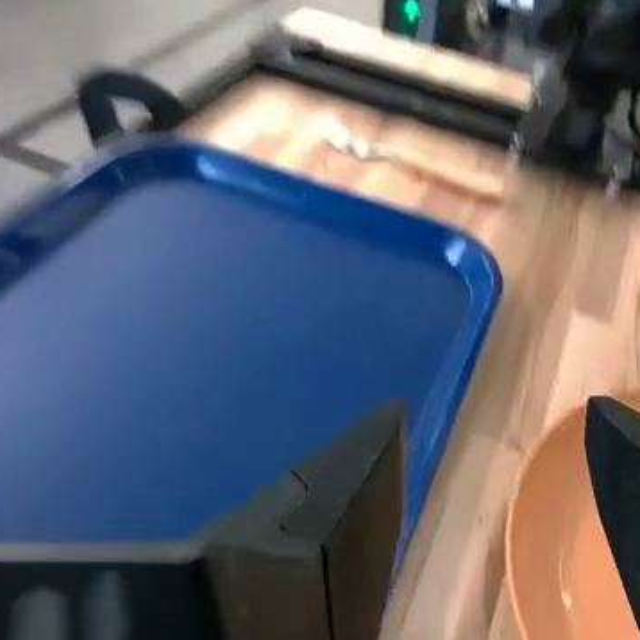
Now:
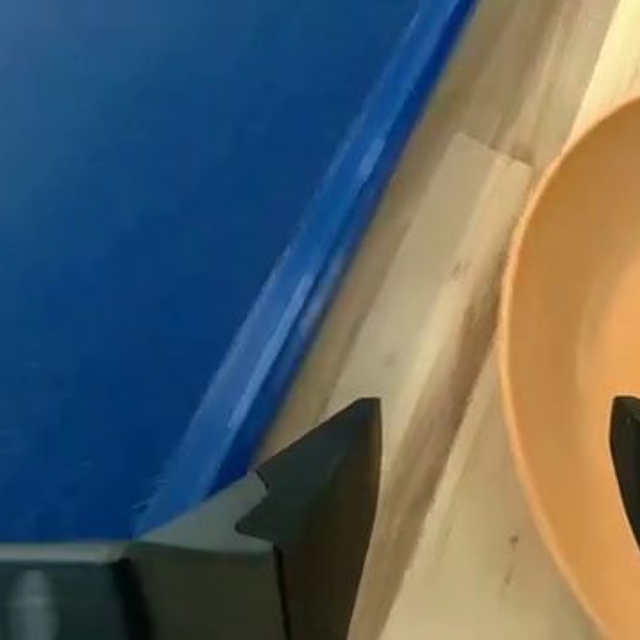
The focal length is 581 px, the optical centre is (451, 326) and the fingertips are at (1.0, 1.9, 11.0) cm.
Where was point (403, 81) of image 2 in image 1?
[444, 395]
